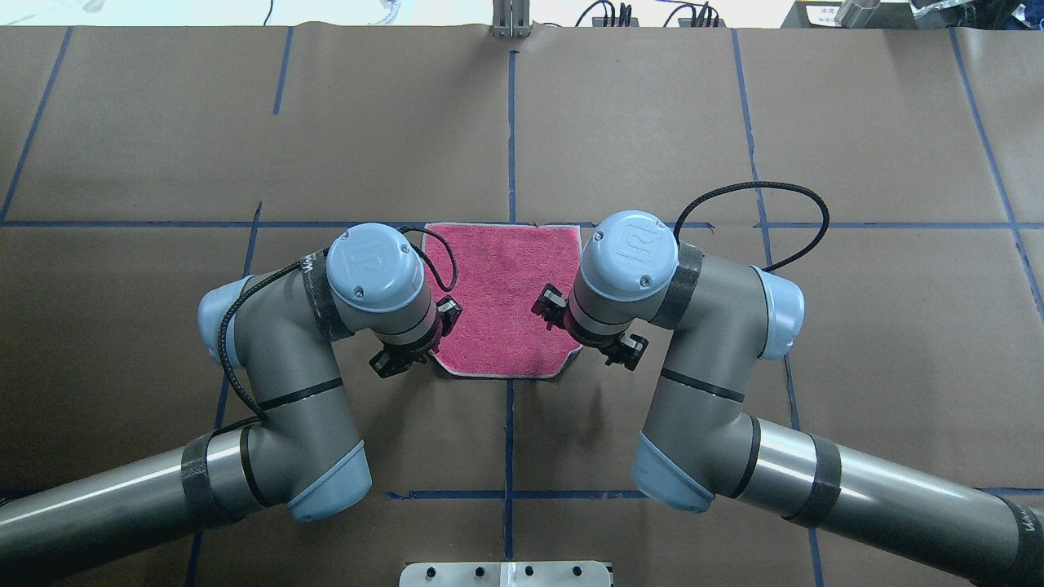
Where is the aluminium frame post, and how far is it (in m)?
(510, 18), 0.991 m
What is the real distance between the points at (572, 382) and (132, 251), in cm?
69.5
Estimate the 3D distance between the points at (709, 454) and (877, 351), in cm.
50.0
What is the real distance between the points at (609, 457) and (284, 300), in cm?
47.9
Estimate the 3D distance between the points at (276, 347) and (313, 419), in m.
0.07
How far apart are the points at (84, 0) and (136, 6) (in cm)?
10.4
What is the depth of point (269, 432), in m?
0.49
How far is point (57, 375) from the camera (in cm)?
80.2
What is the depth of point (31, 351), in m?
0.82
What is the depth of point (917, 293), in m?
0.86
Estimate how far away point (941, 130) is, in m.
0.97
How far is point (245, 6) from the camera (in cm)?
119.8
